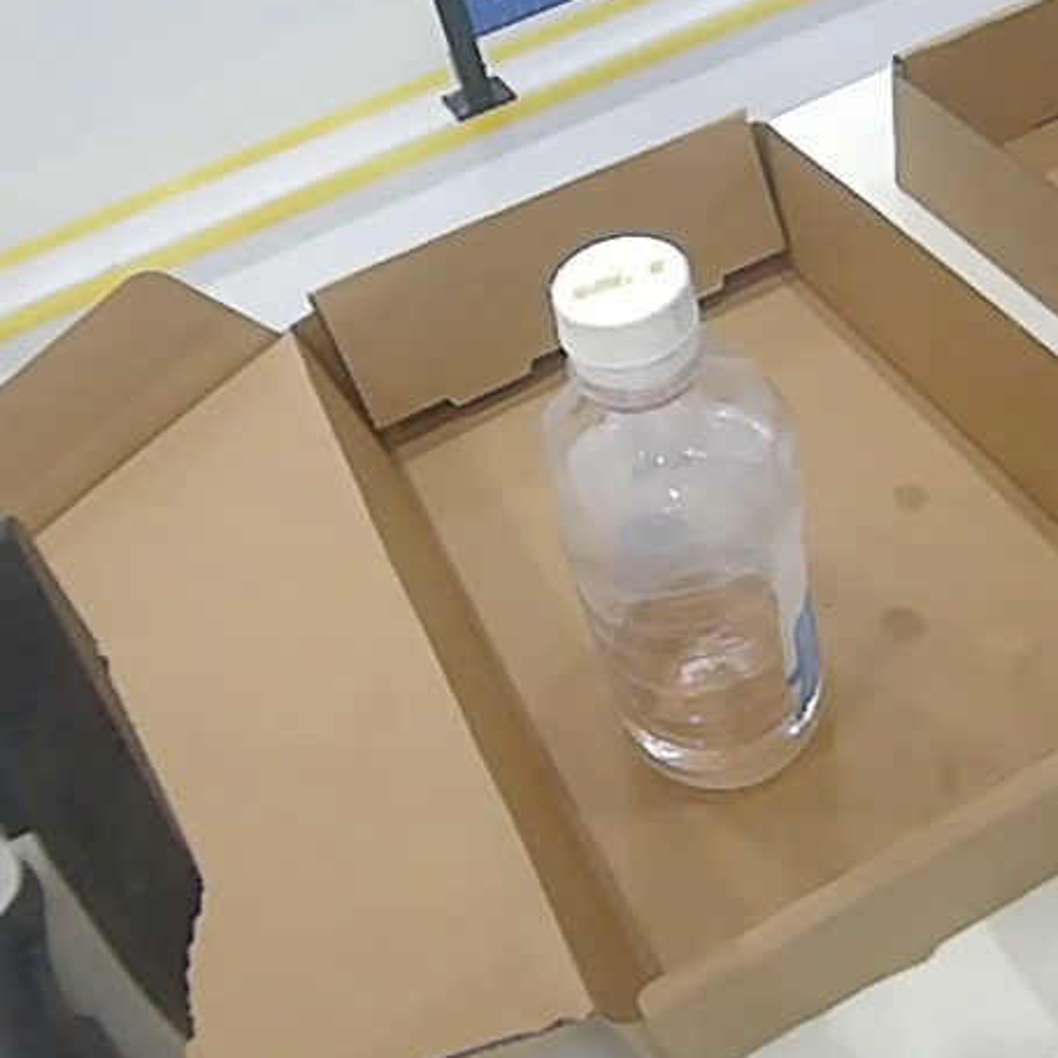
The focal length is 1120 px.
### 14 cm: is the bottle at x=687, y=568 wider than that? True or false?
False.

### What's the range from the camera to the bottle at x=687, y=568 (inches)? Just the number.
10.5

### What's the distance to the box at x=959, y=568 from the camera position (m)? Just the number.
0.390

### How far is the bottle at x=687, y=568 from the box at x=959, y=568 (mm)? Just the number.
160

